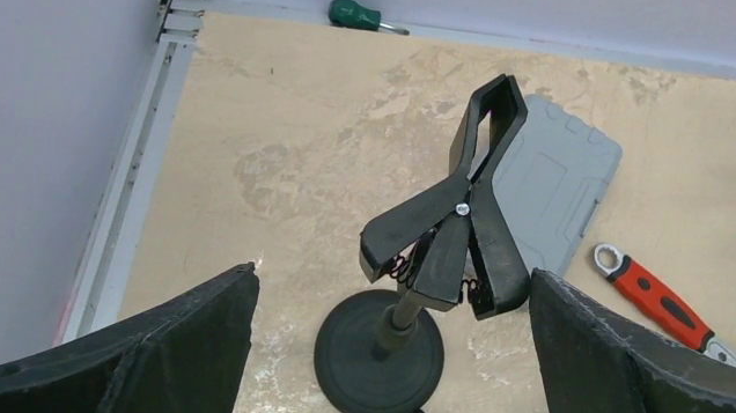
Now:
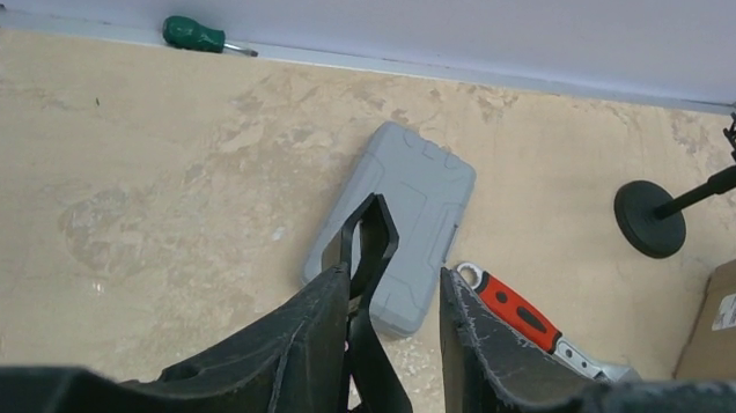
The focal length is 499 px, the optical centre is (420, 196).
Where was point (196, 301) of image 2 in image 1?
[338, 248]
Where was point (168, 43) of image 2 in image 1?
[332, 22]
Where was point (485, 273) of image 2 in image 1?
[626, 257]
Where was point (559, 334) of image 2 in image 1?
[711, 334]
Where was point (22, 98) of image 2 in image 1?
[216, 67]
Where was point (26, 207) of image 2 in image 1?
[211, 154]
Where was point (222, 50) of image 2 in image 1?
[378, 29]
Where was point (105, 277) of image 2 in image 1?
[266, 218]
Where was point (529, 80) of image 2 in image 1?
[691, 62]
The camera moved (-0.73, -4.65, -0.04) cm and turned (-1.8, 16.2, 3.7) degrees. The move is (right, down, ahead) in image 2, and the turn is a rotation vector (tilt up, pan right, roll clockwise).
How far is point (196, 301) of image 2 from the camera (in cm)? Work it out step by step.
Match in image 1: (338, 248)
Lens distortion: small
With the camera's turn undone = (338, 248) rotated by (1.8, -16.2, -3.7) degrees = (186, 247)
Parallax in y = 247 - 301 = -54 px
Pixels from centre = 247 - 196 = 51 px
Depth = (focal length * move down - pixels from centre * move ahead) / parallax = (499 * (-4.65) - 51 * (-0.04)) / (-54) = (-2320.35 - (-2.04)) / (-54) = -2318.31 / (-54) = 42.9 cm
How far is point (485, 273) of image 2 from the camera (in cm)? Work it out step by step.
Match in image 1: (626, 257)
Lens distortion: small
With the camera's turn undone = (626, 257) rotated by (1.8, -16.2, -3.7) degrees = (477, 229)
Parallax in y = 229 - 273 = -44 px
Pixels from centre = 229 - 196 = 33 px
Depth = (focal length * move down - pixels from centre * move ahead) / parallax = (499 * (-4.65) - 33 * (-0.04)) / (-44) = (-2320.35 - (-1.32)) / (-44) = -2319.03 / (-44) = 52.7 cm
